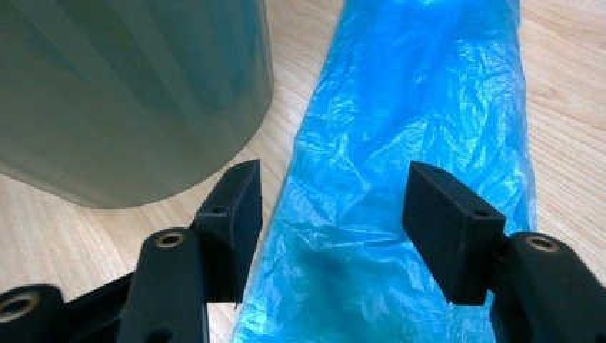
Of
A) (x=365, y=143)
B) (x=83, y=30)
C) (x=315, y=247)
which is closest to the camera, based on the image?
(x=83, y=30)

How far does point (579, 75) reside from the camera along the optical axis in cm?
18.0

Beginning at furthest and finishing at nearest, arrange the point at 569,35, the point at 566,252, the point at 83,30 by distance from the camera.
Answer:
the point at 569,35 → the point at 83,30 → the point at 566,252

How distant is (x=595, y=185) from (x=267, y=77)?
6.80 inches

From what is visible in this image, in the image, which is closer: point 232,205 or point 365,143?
point 232,205

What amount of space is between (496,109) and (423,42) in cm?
6.7

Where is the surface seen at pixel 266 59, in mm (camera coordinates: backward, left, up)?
(-169, 20, 61)

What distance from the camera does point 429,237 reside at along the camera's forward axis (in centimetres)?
8.5

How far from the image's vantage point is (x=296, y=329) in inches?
4.90

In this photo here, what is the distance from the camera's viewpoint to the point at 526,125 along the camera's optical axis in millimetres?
151

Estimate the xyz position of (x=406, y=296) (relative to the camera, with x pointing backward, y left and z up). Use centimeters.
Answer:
(-12.7, -4.3, -5.1)

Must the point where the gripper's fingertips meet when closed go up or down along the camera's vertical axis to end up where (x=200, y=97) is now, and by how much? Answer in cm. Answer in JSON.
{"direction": "up", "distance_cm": 3.8}

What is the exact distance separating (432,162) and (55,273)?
7.59 inches

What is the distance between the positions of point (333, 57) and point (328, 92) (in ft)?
0.10

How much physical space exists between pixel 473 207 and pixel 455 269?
1.5cm

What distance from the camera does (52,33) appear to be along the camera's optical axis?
8.3 centimetres

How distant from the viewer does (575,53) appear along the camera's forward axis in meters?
0.19

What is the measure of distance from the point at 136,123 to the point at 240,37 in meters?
0.06

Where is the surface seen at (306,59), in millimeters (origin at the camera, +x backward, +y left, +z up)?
(-212, -3, 76)

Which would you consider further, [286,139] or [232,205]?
[286,139]

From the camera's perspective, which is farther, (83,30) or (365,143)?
(365,143)

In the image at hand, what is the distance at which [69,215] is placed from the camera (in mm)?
168

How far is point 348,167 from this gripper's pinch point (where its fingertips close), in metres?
0.05

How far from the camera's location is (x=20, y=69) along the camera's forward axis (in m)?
0.09

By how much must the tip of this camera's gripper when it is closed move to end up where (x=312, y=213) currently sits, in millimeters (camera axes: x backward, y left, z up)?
(-36, 4, -14)

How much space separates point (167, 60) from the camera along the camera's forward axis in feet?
0.36

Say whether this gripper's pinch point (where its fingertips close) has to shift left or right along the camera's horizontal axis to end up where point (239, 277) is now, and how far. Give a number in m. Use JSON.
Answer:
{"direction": "left", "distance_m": 0.024}
